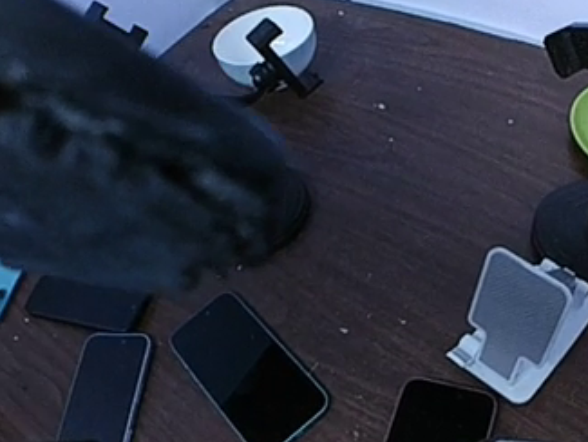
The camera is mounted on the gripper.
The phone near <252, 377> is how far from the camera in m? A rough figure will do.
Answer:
0.49 m
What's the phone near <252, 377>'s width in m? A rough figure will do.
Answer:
0.07 m
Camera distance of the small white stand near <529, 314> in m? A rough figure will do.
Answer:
0.38 m
